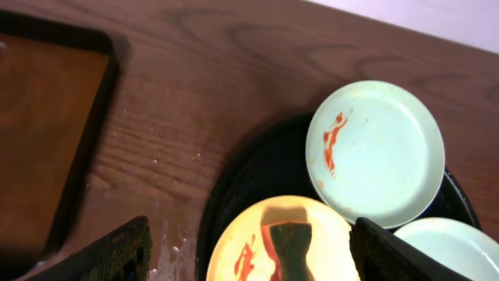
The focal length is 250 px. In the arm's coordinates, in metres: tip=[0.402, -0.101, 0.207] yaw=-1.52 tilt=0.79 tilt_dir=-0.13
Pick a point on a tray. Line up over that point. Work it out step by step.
Tray: at (266, 174)
Going straight down, the gripper lands at: (217, 225)
Gap right in the picture ~ 0.058 m
Gap up in the picture ~ 0.061 m
Picture right, in the arm's axes = (cos(yaw), sin(yaw)) = (cos(-1.52), sin(-1.52)) = (0.051, -0.999)
Picture up, in the arm's axes = (-sin(yaw), cos(yaw)) = (0.999, 0.051)
Move = gap right * picture right + gap up * picture up = 0.058 * (0.051, -0.999) + 0.061 * (0.999, 0.051) = (0.064, -0.055) m
Target = tip + move = (0.402, -0.101) + (0.064, -0.055) = (0.466, -0.156) m
Length of the move = sqrt(0.064**2 + (-0.055)**2) = 0.084 m
Already lined up (within 0.02 m)? 0.084 >= 0.02, so no
